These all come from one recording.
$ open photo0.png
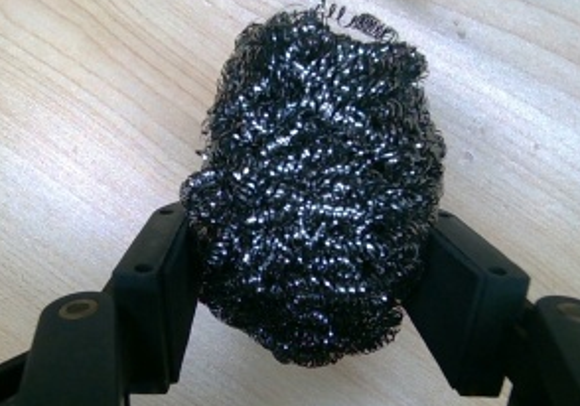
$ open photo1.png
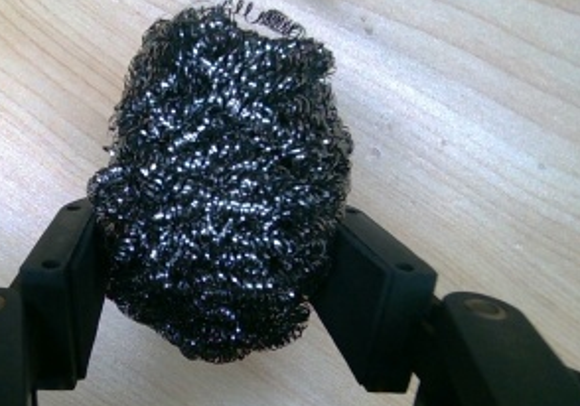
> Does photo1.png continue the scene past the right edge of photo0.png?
yes
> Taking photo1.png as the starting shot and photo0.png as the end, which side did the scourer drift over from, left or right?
left
